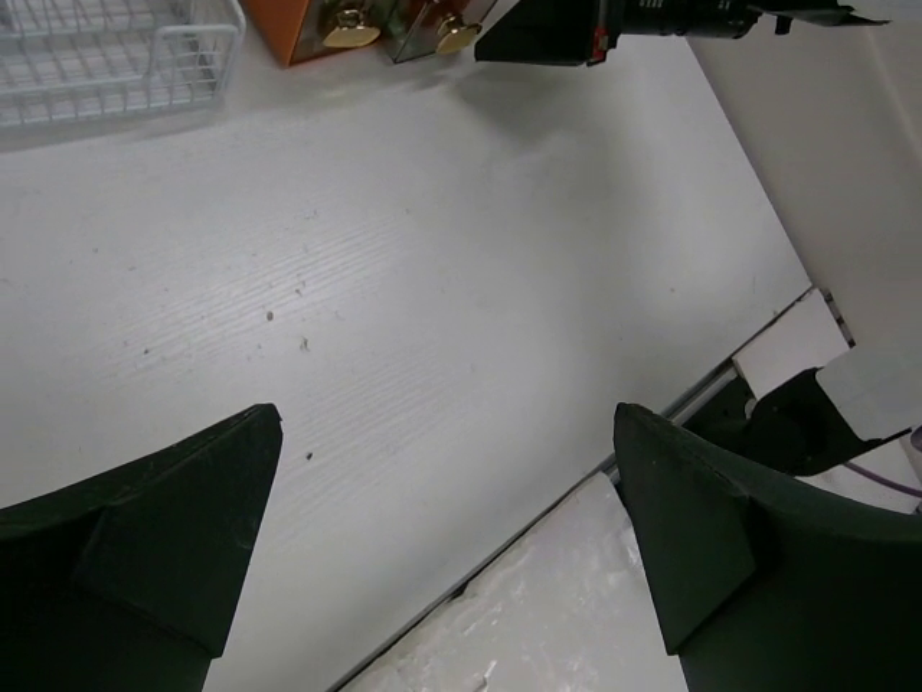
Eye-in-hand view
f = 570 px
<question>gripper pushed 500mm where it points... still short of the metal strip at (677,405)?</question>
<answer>no</answer>
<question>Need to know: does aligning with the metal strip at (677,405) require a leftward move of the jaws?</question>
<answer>no</answer>
